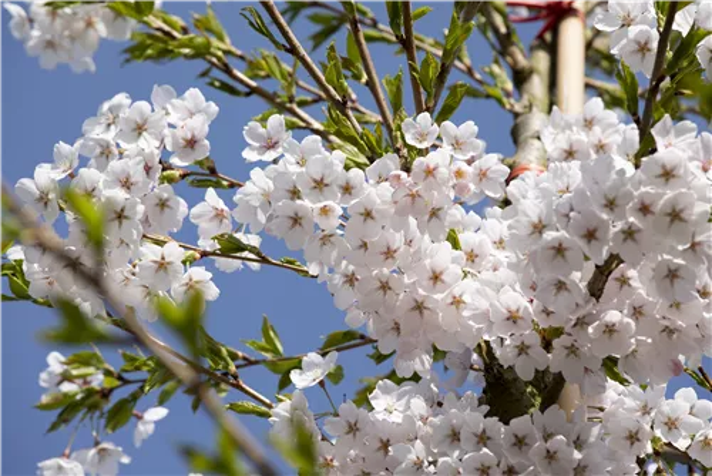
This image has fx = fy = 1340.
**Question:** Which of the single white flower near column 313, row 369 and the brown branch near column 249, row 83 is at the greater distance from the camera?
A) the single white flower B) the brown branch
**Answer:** B) the brown branch

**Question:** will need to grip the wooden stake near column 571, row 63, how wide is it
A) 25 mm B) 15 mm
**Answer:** A) 25 mm

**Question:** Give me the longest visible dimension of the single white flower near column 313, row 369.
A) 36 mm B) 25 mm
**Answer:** A) 36 mm

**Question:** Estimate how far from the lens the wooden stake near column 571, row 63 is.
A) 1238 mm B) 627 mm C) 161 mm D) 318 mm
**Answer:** A) 1238 mm

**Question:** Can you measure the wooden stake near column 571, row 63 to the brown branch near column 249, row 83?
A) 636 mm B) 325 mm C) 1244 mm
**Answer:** B) 325 mm

